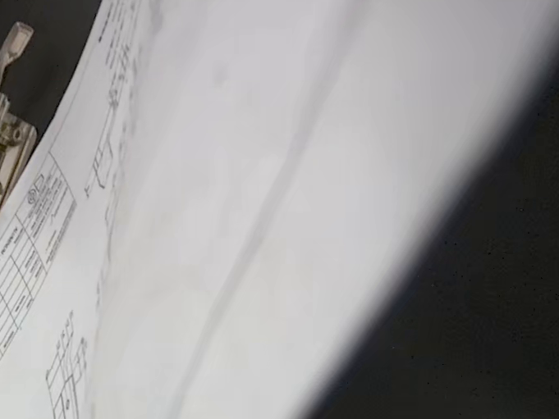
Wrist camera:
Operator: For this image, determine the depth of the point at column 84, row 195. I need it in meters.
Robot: 0.21 m
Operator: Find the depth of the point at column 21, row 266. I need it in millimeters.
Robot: 215 mm
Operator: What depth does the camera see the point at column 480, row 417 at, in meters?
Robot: 0.16 m
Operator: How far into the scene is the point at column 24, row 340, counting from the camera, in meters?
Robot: 0.21 m
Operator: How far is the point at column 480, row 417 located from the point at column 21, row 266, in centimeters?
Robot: 17 cm
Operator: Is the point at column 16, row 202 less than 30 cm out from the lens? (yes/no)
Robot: yes
